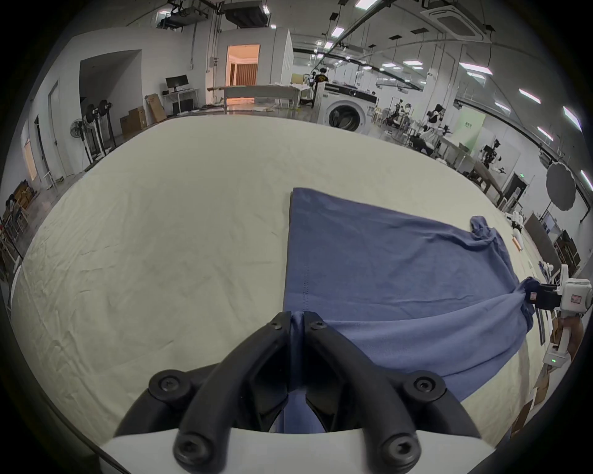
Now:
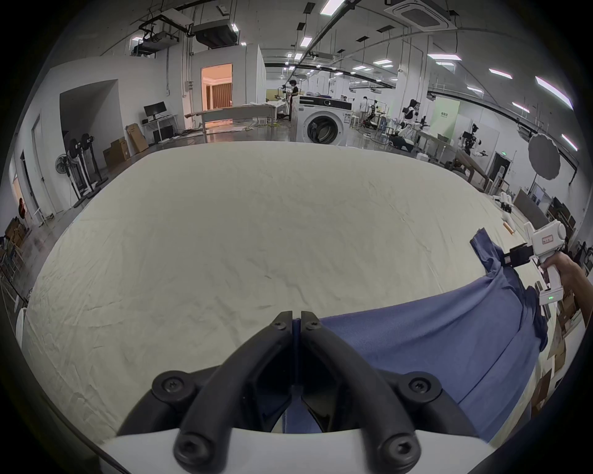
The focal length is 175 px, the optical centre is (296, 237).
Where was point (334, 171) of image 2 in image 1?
[352, 153]
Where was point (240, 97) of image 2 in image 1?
[264, 78]
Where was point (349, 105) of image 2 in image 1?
[374, 98]
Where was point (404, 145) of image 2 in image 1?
[424, 148]
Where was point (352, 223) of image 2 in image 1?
[366, 200]
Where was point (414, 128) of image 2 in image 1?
[437, 133]
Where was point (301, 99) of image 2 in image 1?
[326, 86]
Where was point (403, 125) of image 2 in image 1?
[426, 128]
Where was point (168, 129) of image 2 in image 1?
[188, 102]
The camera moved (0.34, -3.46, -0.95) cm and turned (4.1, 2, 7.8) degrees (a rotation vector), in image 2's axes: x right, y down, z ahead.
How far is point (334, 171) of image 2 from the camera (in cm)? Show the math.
Match in image 1: (352, 153)
Lens distortion: too large to triangulate
Depth by eye ~ 49.1 cm
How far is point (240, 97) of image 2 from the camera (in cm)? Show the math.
Match in image 1: (264, 78)
Lens distortion: too large to triangulate
Depth by eye ~ 461.5 cm
